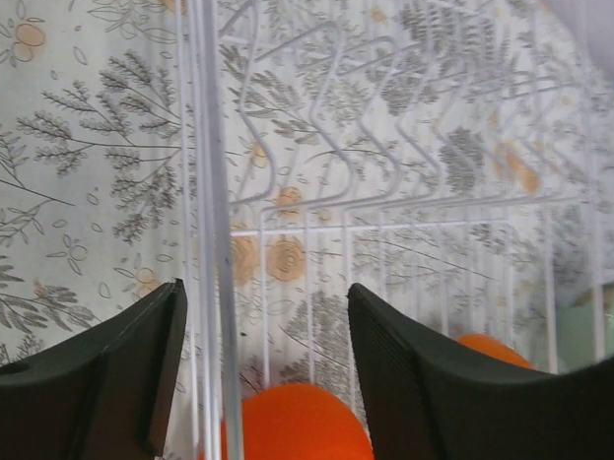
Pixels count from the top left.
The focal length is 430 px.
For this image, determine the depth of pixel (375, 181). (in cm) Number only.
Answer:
32
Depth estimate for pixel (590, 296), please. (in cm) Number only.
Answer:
40
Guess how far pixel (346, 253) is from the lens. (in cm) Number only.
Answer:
31
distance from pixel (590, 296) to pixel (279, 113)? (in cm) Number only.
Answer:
33
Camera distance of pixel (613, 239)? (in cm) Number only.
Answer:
51
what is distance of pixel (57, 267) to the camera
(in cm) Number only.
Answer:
21
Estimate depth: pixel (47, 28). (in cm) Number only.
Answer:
21
